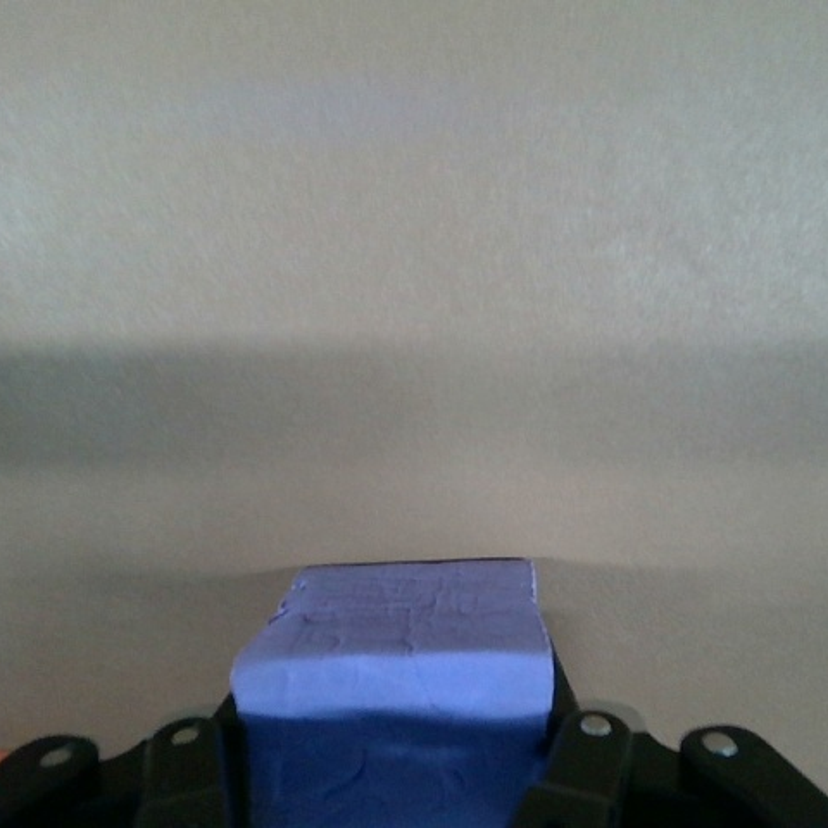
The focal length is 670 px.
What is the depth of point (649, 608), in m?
0.18
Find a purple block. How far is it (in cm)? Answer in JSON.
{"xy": [394, 689], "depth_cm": 11.8}
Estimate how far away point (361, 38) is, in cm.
15.6
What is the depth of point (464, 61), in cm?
15.7
